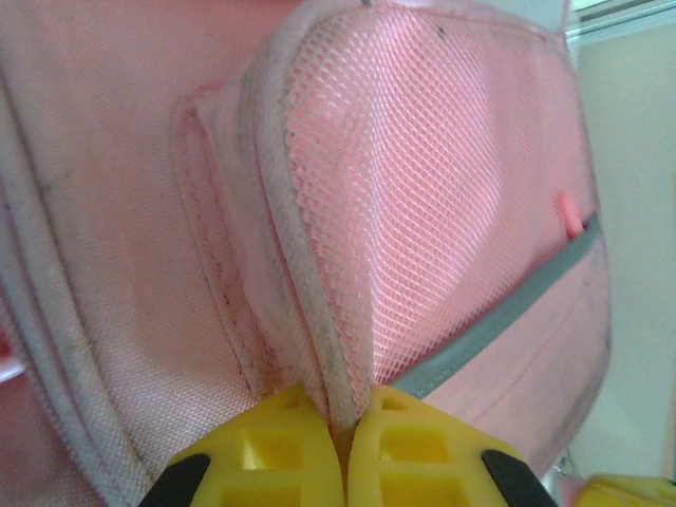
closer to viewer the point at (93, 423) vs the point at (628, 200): the point at (93, 423)
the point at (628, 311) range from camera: 22.0 inches
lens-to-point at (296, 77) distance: 2.8 inches
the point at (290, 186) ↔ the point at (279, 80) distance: 0.7 inches
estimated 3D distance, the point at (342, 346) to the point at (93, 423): 2.5 inches
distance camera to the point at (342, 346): 3.0 inches
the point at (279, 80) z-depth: 2.8 inches
